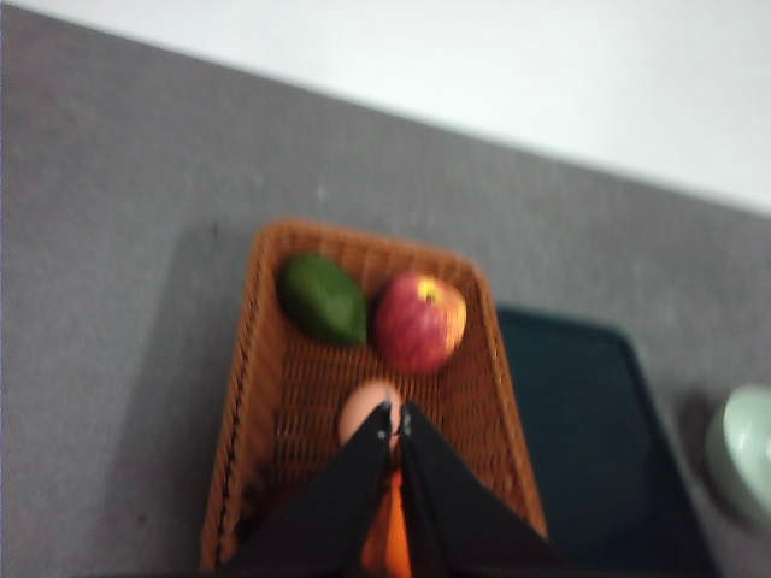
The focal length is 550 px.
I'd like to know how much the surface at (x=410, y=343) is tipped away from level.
~72°

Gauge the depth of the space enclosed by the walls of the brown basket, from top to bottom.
~0.054 meters

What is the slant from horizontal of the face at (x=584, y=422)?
~1°

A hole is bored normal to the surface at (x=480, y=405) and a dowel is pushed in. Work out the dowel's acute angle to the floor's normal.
~65°

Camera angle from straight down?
~44°

